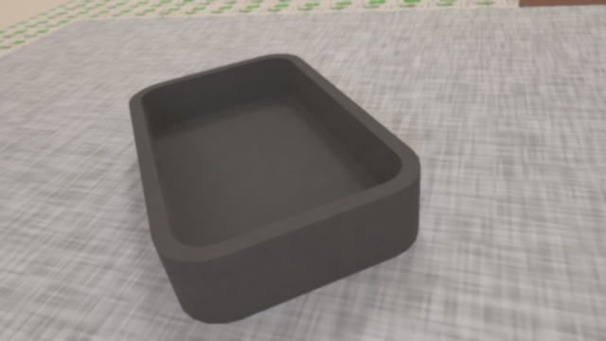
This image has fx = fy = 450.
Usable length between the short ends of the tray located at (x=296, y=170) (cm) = 19 cm
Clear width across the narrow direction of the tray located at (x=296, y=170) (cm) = 12 cm
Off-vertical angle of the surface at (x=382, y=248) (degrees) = 0°
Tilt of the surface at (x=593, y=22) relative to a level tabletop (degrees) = 0°
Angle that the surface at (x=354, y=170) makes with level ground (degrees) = 0°
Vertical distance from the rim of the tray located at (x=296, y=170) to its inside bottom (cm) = 3 cm
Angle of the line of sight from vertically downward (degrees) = 55°
